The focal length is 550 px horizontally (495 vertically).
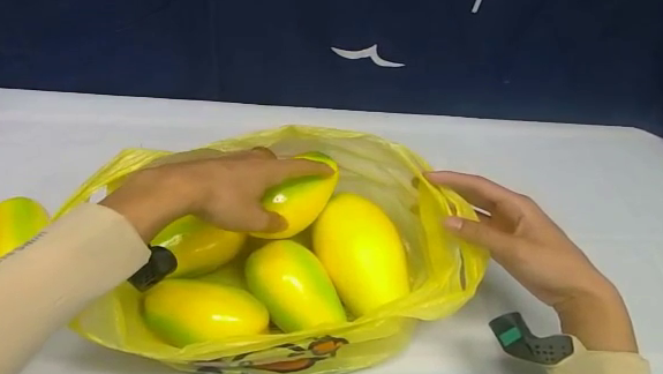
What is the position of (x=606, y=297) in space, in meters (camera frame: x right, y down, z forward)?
(0.206, 0.091, 0.440)

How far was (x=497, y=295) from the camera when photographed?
569mm

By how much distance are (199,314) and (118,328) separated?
7.6cm

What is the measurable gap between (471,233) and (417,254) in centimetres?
9.0

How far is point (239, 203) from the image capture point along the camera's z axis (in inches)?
15.19

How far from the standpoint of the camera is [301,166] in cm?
45.1

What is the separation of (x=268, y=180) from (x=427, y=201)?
0.497 ft

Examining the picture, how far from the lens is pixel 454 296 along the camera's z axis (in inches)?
18.10

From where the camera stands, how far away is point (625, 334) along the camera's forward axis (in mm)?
438

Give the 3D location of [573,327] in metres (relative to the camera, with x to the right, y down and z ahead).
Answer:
(0.184, 0.118, 0.445)

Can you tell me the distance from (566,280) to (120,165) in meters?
0.354

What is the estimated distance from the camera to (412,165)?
486 millimetres

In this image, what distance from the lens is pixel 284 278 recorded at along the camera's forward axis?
477mm

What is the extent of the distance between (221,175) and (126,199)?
7.3cm

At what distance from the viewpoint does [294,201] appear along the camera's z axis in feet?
1.619

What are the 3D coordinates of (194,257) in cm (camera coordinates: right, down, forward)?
(-12.6, 7.2, 49.8)

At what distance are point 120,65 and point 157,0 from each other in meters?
0.112

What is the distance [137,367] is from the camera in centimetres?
45.4
